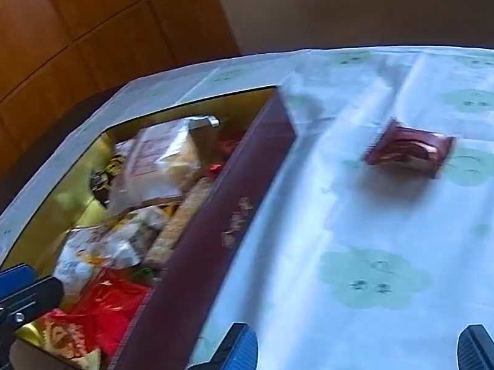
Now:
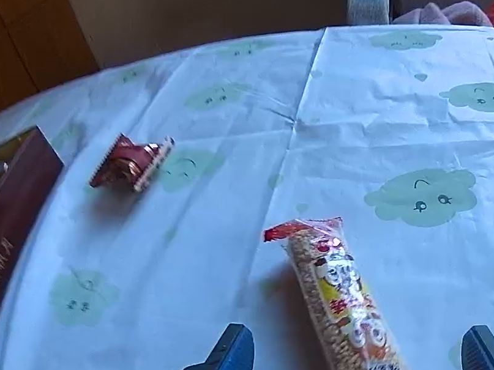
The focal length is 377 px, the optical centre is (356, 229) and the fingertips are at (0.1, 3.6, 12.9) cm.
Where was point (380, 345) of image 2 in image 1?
out of view
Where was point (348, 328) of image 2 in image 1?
out of view
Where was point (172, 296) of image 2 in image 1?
out of view
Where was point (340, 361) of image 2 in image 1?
out of view
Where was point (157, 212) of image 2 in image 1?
[453, 203]
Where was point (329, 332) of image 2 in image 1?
out of view
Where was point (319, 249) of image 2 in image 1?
out of view
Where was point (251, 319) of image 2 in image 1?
out of view
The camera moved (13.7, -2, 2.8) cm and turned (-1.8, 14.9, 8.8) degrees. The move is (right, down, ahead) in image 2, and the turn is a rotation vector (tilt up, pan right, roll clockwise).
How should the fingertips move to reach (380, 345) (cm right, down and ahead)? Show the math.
Match in image 1: out of view, so can't triangulate
Depth by eye ≈ 14.2 cm
Right of the camera = (x − centre x) × depth ÷ focal length = (380 − 356) × 14.2 ÷ 377 = 0.9 cm
Down from the camera = (y − centre y) × depth ÷ focal length = (345 − 229) × 14.2 ÷ 377 = 4.4 cm
From the fingertips = (right, down, depth) − fingertips = (0.9, 4.4, 14.2) − (0.1, 3.6, 12.9) = (0.8, 0.8, 1.3) cm
Is that point where the fingertips would close? maybe
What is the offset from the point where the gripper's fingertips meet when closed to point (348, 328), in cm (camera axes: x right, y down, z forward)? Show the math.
Match in image 1: out of view, so can't triangulate
Depth by eye ≈ 14.5 cm
Right of the camera = (x − centre x) × depth ÷ focal length = (348 − 356) × 14.5 ÷ 377 = -0.3 cm
Down from the camera = (y − centre y) × depth ÷ focal length = (328 − 229) × 14.5 ÷ 377 = 3.8 cm
From the fingertips = (right, down, depth) − fingertips = (-0.3, 3.8, 14.5) − (0.1, 3.6, 12.9) = (-0.4, 0.2, 1.6) cm
Is that point where the fingertips would close? maybe
